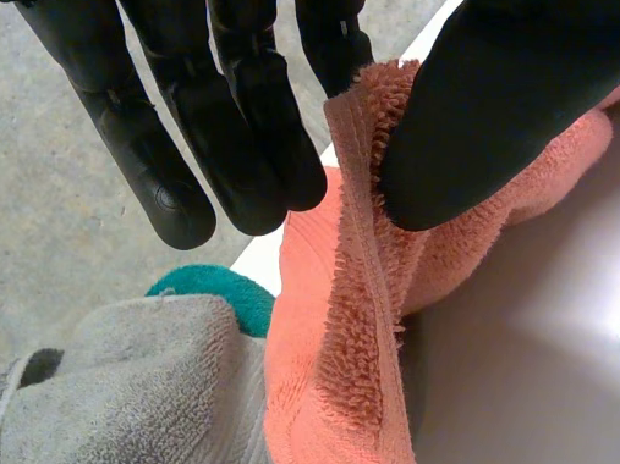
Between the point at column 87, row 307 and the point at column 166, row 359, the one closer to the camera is the point at column 166, row 359.
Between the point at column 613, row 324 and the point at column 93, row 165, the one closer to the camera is the point at column 613, row 324.
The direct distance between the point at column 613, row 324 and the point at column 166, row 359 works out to 0.191 m.
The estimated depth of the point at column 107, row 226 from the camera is 0.589 m.
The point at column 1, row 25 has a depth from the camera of 0.530 m.
